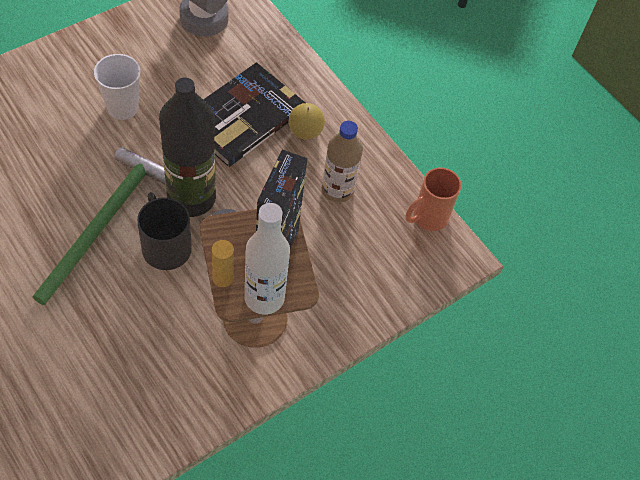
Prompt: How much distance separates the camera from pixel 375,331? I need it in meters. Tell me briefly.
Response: Roughly 1.60m from the viewpoint.

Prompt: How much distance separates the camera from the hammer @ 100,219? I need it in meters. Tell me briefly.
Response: Depth: 1.63m.

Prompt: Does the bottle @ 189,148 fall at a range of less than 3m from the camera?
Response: yes

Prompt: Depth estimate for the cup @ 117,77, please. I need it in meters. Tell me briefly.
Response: Its depth is about 1.77m.

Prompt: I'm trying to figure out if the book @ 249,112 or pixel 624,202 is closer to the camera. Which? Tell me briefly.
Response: The book @ 249,112 is nearer.

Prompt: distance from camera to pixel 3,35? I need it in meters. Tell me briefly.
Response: About 2.82m.

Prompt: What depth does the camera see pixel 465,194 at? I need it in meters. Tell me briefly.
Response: I'd say 2.67m.

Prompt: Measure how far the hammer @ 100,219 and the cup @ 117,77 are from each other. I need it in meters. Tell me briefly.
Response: I get 0.30m.

